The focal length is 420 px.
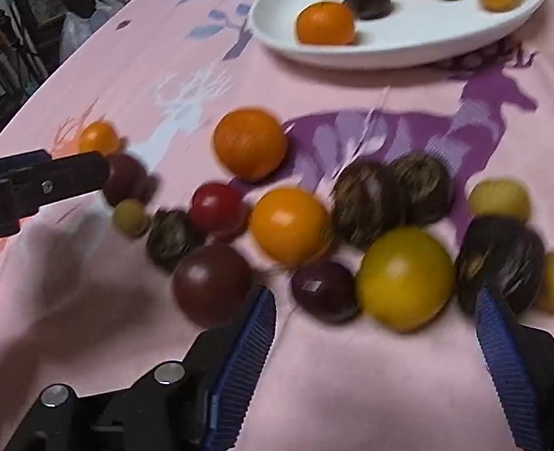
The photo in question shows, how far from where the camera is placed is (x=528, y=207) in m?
0.155

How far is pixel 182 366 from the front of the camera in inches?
3.39

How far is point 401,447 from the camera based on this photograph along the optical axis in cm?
13.4

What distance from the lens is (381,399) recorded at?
0.488ft

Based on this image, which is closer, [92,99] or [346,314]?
[346,314]

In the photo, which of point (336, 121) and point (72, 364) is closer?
point (72, 364)

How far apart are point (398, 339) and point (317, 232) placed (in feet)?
0.186

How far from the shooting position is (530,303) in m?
0.122

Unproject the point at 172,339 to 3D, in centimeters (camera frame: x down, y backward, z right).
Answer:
(5.7, -20.1, -5.4)

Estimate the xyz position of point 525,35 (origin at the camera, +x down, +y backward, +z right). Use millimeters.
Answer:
(-138, -239, 175)

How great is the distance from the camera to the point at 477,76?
234 millimetres

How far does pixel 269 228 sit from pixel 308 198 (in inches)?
0.86

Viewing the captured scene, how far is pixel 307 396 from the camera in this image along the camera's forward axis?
0.160 metres

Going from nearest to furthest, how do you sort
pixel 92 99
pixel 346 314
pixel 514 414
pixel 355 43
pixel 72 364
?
pixel 514 414, pixel 346 314, pixel 72 364, pixel 355 43, pixel 92 99

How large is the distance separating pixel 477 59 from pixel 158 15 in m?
0.433

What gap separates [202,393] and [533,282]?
10.9cm

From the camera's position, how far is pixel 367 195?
0.170 meters

